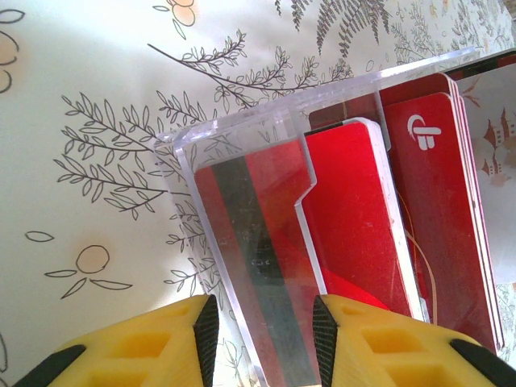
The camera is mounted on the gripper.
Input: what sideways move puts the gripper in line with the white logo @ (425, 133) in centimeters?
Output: 4.4 cm right.
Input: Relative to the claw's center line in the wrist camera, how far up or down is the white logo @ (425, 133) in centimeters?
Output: 4.9 cm up.
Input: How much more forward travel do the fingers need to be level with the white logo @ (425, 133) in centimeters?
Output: 1.6 cm.
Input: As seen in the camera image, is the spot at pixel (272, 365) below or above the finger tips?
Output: Below.
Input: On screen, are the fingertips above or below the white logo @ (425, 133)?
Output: Below.
